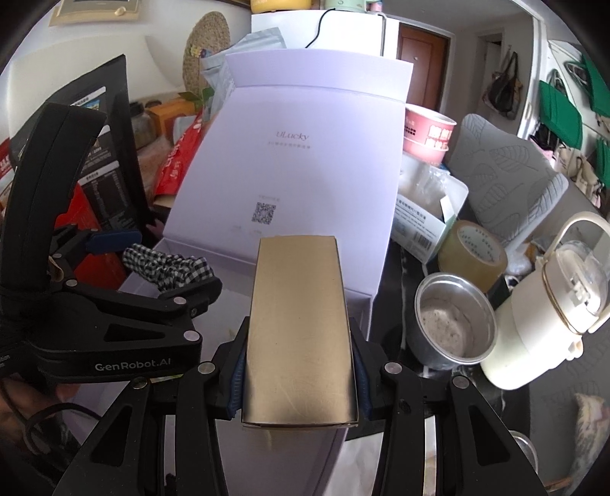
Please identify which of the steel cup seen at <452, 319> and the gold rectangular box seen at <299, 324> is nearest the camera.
The gold rectangular box, it seems.
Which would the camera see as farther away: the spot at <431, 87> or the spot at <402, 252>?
That would be the spot at <431, 87>.
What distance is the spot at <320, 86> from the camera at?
The camera is 22.5 cm from the spot at <320, 86>.
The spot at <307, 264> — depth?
Maybe 12.2 cm.
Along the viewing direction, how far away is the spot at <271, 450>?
That's 14.1 cm.
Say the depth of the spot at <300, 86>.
Close to 23.1 cm.
